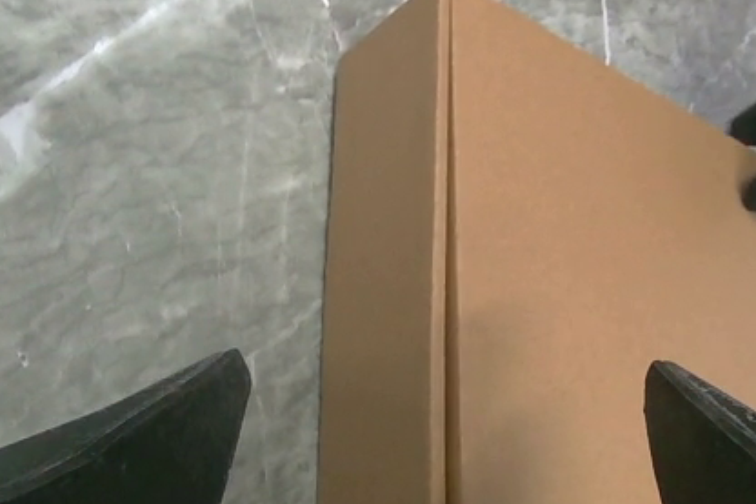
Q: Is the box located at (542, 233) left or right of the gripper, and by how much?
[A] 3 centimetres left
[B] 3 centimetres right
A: [B]
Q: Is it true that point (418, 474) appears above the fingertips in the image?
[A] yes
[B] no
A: [B]
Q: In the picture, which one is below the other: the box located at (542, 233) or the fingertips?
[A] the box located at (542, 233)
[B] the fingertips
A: [B]
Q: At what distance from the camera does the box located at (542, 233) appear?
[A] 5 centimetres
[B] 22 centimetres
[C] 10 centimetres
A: [B]
